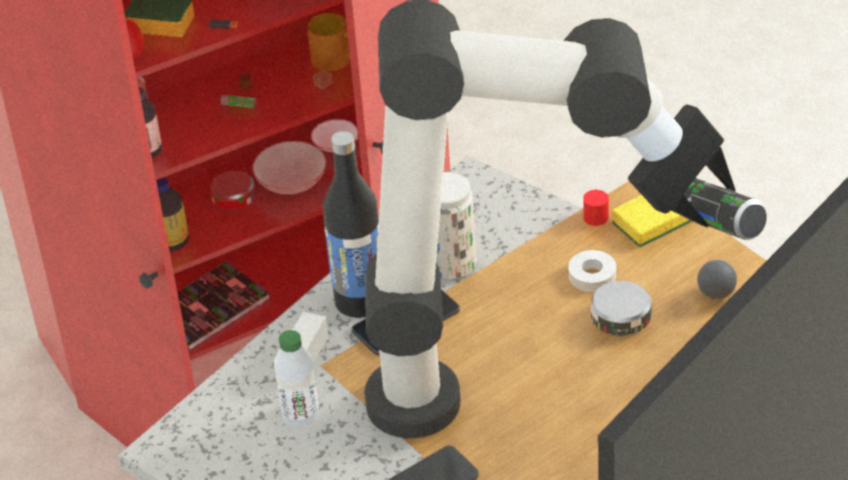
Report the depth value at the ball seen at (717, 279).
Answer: The distance between the lens and the ball seen at (717, 279) is 3.02 m.
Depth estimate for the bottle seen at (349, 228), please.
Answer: Judging by eye, the bottle seen at (349, 228) is 2.96 m from the camera.
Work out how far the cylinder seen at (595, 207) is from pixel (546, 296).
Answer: The segment joining the cylinder seen at (595, 207) and pixel (546, 296) has a length of 0.17 m.
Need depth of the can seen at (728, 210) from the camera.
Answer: The can seen at (728, 210) sits 2.67 m from the camera.
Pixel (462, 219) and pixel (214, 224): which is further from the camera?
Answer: Of pixel (462, 219) and pixel (214, 224), the one with the larger depth is pixel (214, 224).
